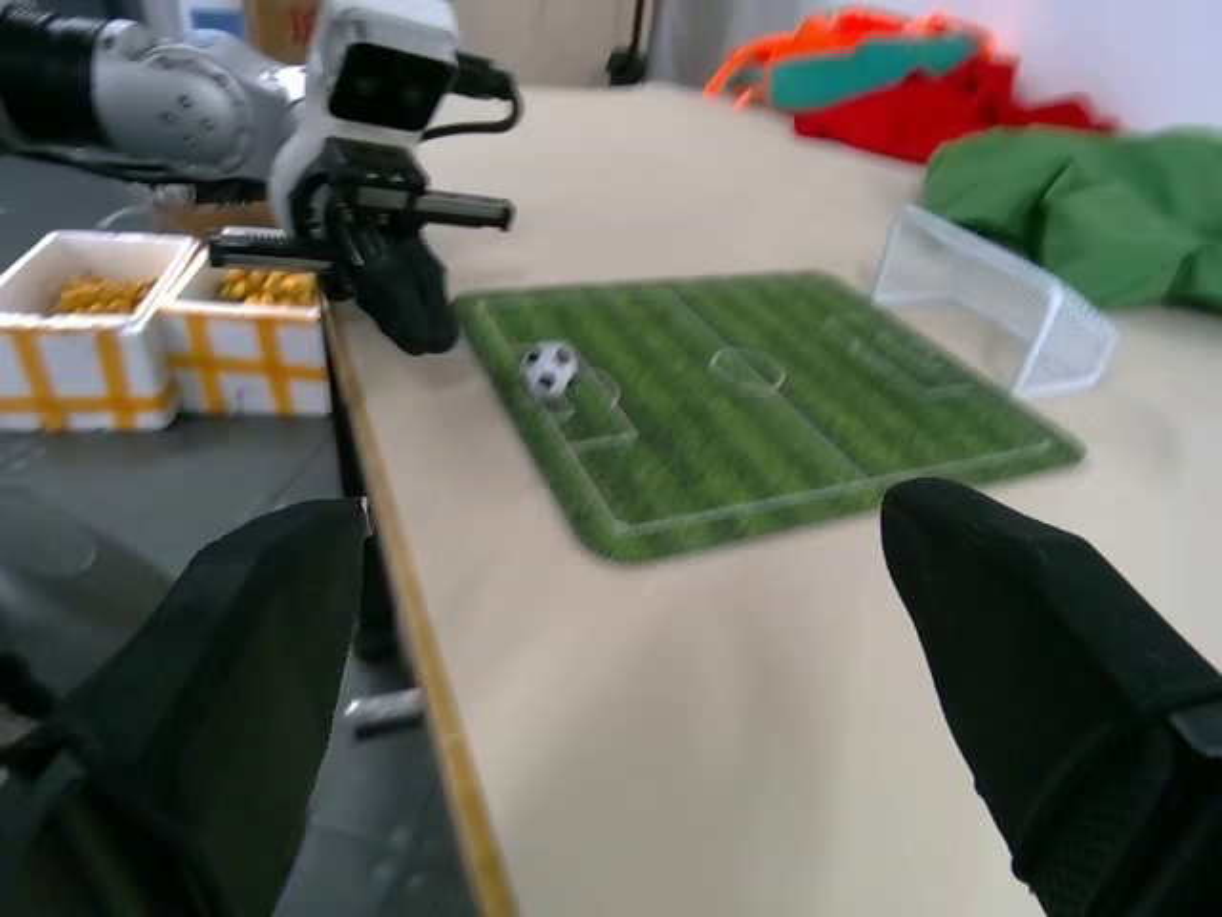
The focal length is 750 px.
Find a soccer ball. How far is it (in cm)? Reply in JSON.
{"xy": [548, 363], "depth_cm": 30.9}
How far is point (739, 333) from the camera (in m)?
0.39
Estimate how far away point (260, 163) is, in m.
0.36
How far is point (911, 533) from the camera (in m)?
0.09
